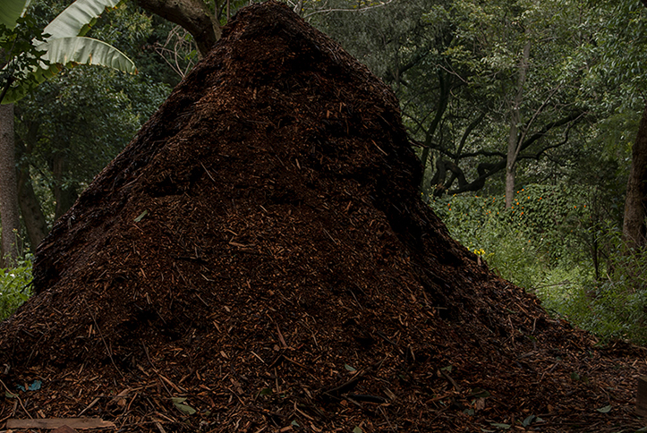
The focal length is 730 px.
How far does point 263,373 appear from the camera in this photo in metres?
3.99

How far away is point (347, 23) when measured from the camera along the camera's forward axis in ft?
60.5

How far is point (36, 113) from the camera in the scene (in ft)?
51.1

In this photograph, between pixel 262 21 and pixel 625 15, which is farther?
pixel 625 15

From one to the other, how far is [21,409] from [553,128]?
19.9 meters

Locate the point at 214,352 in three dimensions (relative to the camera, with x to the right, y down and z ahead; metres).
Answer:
(-0.62, 0.77, 4.09)

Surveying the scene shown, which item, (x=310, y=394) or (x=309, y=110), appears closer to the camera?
(x=310, y=394)

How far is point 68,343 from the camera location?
4.13 metres

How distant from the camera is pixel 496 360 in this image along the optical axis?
4.71 meters

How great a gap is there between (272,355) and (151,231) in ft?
3.89

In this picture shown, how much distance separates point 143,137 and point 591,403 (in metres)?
3.68

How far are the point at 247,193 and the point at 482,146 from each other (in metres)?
18.6

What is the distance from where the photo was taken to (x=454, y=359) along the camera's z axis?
4444mm

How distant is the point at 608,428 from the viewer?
4.02 meters

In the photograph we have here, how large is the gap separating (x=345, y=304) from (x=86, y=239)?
2.07 m

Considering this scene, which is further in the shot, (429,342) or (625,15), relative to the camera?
(625,15)

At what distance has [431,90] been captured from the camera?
22.7 meters

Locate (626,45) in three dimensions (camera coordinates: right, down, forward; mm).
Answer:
(4722, -2673, 11843)

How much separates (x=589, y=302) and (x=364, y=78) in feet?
10.4

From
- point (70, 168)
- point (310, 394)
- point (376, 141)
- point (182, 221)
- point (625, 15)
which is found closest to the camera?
point (310, 394)

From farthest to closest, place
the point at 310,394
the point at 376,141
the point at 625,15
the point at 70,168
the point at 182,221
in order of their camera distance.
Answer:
1. the point at 70,168
2. the point at 625,15
3. the point at 376,141
4. the point at 182,221
5. the point at 310,394

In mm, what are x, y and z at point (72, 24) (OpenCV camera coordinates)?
(-3724, -2856, 10681)

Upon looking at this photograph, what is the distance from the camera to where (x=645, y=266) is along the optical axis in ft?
22.1
